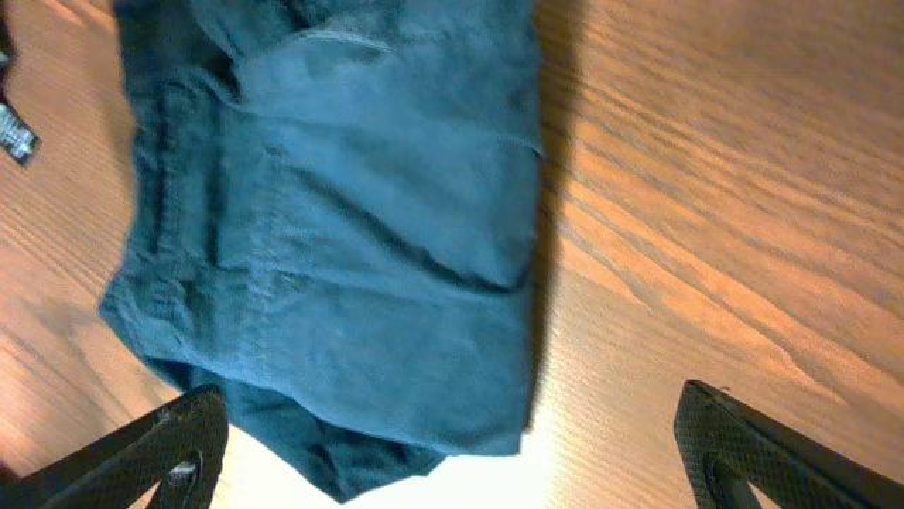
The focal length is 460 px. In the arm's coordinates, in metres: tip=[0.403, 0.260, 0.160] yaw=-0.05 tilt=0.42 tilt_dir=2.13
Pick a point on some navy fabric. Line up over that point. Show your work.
Navy fabric: at (318, 289)
Going straight down, the gripper lands at: (516, 301)
Error right in the picture ~ -0.099 m
Error up in the picture ~ 0.003 m
Picture right, in the arm's axes = (cos(yaw), sin(yaw)) = (cos(-0.05), sin(-0.05)) = (0.999, -0.050)
Picture up, in the arm's axes = (-sin(yaw), cos(yaw)) = (0.050, 0.999)
Move = error right * picture right + error up * picture up = -0.099 * (0.999, -0.050) + 0.003 * (0.050, 0.999) = (-0.099, 0.008) m
New position = tip + move = (0.403, 0.260) + (-0.099, 0.008) = (0.304, 0.268) m
Length of the move = sqrt((-0.099)**2 + 0.008**2) = 0.099 m
Lined up to begin with (within 0.02 m)? 0.099 >= 0.02, so no
